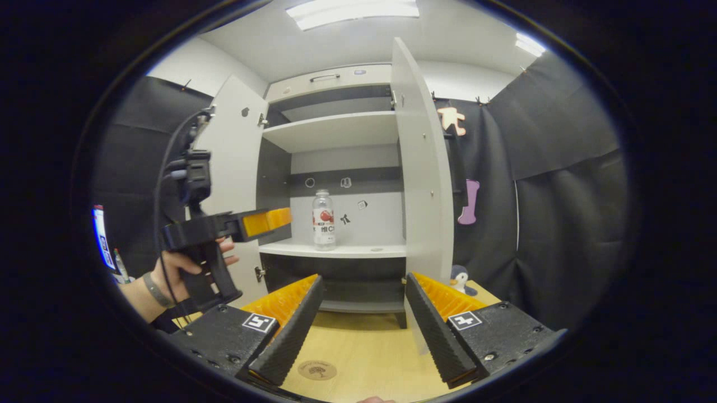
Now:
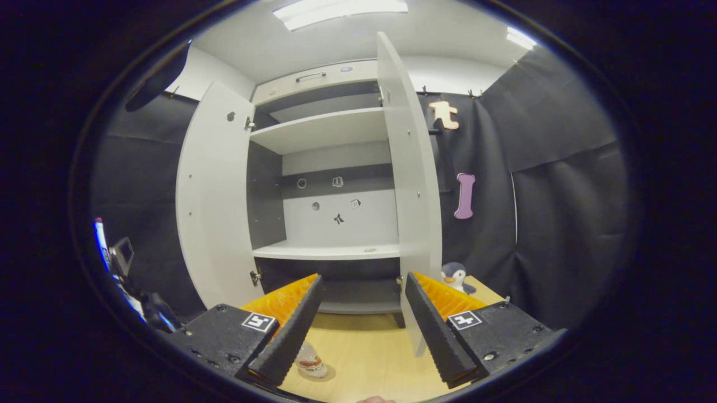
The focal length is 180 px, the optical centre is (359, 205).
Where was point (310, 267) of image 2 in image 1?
[316, 265]
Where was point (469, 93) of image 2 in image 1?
[477, 100]
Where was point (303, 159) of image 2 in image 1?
[312, 158]
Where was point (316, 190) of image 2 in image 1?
[324, 190]
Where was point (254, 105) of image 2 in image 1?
[267, 102]
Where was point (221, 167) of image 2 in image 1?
[233, 161]
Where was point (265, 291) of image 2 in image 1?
[268, 289]
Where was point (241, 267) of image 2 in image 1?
[246, 263]
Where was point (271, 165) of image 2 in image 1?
[281, 163]
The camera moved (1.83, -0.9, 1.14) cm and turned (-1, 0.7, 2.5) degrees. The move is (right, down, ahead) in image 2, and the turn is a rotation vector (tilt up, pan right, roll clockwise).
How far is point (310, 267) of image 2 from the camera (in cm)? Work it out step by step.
Same point in image 1: (316, 265)
Lens distortion: too large to triangulate
Depth ≈ 78.9 cm
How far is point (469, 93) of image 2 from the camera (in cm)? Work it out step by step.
Same point in image 1: (477, 100)
Lens distortion: too large to triangulate
Depth ≈ 83.7 cm
